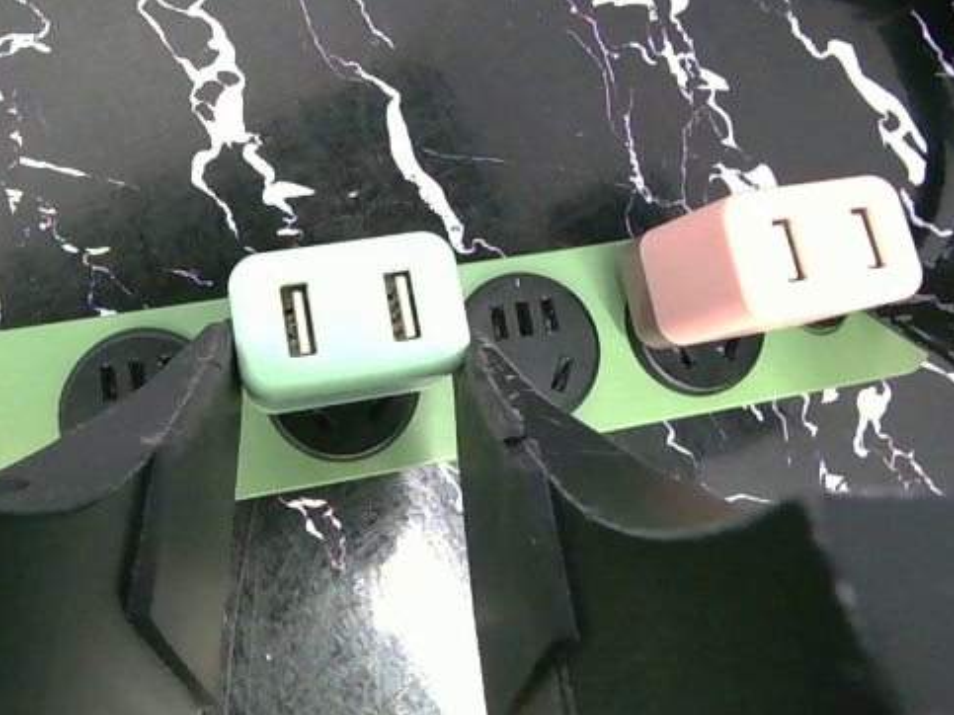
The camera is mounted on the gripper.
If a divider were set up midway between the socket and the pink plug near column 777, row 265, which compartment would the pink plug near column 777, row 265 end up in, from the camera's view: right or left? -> Right
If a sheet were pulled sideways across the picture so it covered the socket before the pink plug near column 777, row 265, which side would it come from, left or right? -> Left
